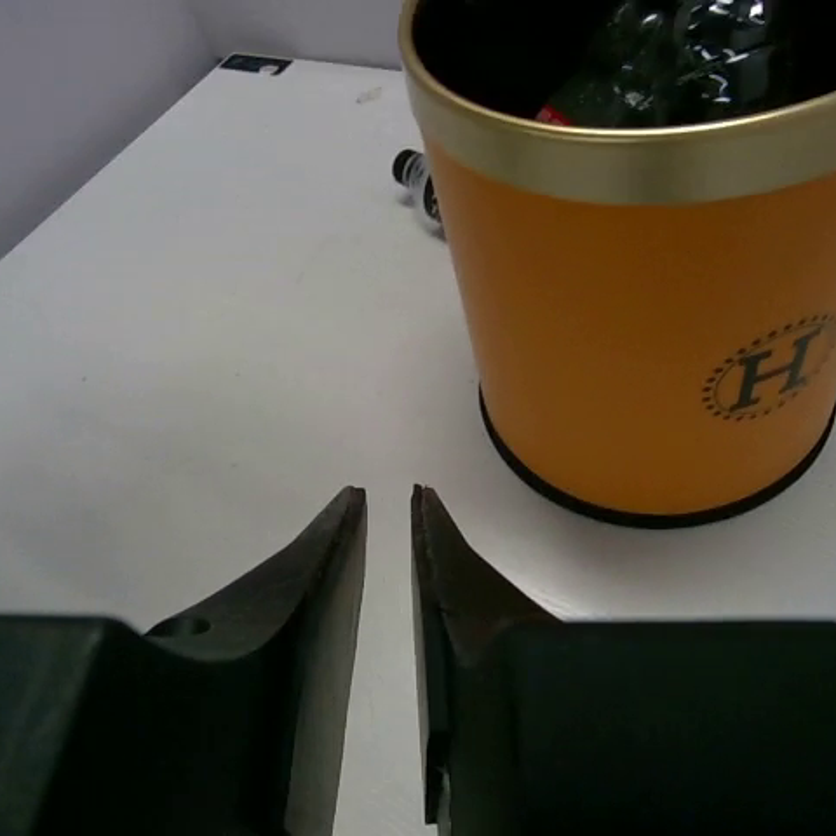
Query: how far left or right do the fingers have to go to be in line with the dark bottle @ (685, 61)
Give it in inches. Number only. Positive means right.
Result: 5.0
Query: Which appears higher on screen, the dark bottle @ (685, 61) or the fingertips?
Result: the dark bottle @ (685, 61)
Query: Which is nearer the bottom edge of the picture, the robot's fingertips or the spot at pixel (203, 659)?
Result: the spot at pixel (203, 659)
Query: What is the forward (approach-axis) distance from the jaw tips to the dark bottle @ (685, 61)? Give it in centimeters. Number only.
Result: 24.3
